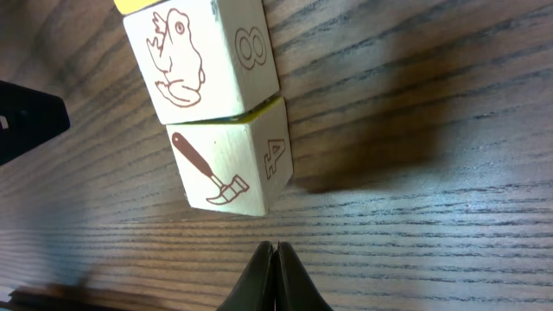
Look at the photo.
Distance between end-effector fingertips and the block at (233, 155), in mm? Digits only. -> 39
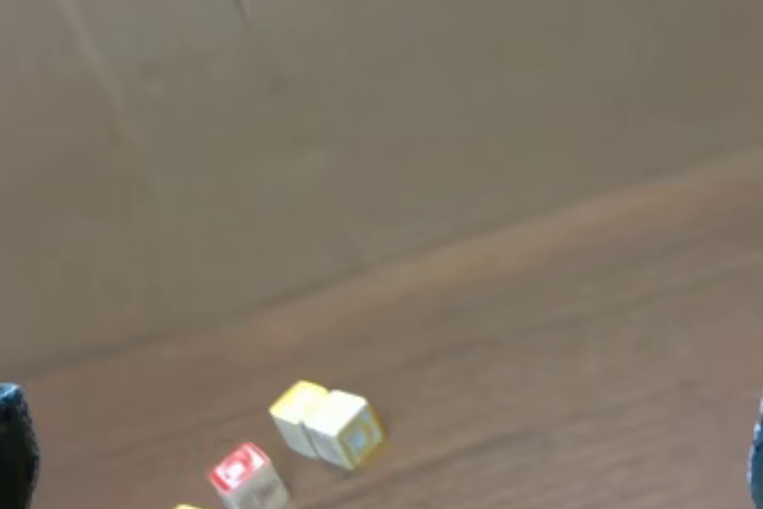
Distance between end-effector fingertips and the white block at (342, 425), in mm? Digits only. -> 357
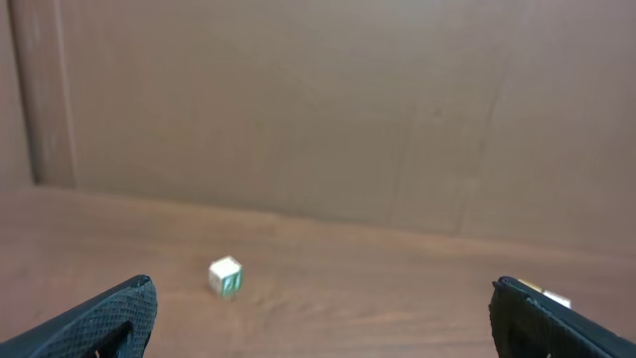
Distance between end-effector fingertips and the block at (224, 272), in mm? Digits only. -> 336
